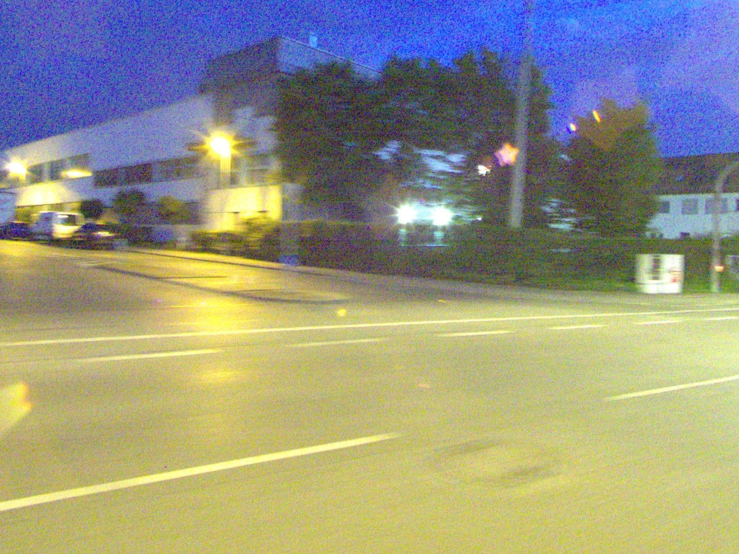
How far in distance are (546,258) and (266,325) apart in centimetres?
1464

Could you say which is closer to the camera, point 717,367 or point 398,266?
point 717,367

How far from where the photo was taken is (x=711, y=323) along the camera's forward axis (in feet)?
46.9

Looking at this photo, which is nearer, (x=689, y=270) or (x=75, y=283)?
(x=75, y=283)

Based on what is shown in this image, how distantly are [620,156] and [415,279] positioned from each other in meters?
10.8

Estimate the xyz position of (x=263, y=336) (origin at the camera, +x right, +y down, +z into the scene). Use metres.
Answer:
(-1.72, 0.93, 8.95)

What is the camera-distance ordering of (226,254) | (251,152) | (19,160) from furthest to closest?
1. (19,160)
2. (251,152)
3. (226,254)

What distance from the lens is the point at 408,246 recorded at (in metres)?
23.9

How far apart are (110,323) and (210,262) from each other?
736 inches

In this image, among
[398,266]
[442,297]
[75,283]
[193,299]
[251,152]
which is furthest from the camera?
[251,152]

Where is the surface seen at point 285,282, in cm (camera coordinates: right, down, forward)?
(-296, 18, 1942)

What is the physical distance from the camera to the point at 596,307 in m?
17.5

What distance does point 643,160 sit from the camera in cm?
2653

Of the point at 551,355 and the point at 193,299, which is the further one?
the point at 193,299

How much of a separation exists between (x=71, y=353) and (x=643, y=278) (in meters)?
21.1

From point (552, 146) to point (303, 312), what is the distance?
22.6 metres

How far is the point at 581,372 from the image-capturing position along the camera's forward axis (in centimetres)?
764

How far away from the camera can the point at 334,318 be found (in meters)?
11.6

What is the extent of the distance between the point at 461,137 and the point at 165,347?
25.2m

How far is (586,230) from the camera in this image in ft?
88.8

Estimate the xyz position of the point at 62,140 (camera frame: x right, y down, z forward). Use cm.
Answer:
(-2976, -1267, 5140)

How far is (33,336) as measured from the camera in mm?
7935

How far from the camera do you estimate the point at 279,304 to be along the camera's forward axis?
13.3 m
